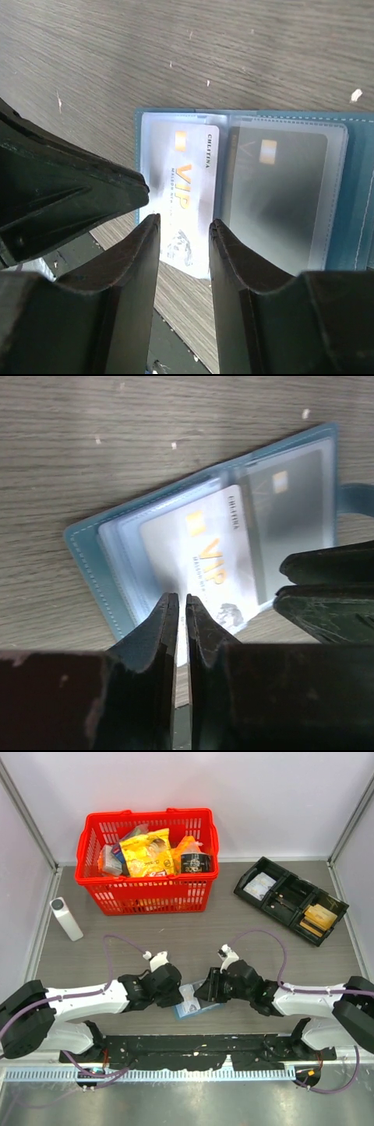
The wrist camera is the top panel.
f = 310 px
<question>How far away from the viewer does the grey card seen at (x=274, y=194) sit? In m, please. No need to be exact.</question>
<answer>0.15 meters.</answer>
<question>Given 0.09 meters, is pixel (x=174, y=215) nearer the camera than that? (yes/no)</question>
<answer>No.</answer>
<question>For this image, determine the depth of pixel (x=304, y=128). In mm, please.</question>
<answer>129 millimeters.</answer>
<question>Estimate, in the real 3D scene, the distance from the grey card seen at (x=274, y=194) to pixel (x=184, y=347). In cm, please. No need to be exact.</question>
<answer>14 centimeters.</answer>
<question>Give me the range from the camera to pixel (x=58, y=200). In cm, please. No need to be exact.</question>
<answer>16 centimeters.</answer>
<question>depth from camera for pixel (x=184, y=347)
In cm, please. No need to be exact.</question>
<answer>22 centimeters.</answer>
